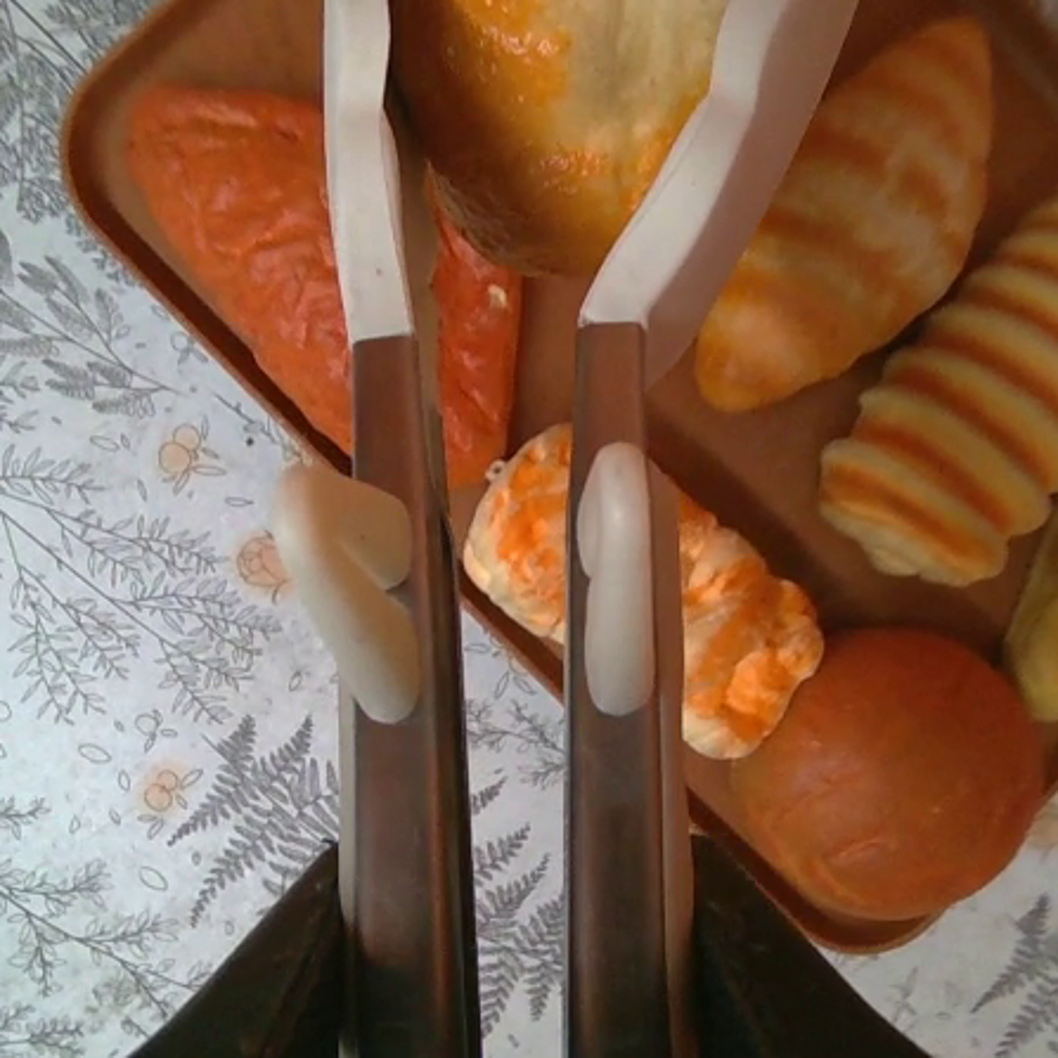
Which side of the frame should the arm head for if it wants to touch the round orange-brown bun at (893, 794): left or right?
right
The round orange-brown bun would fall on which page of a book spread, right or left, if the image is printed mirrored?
left
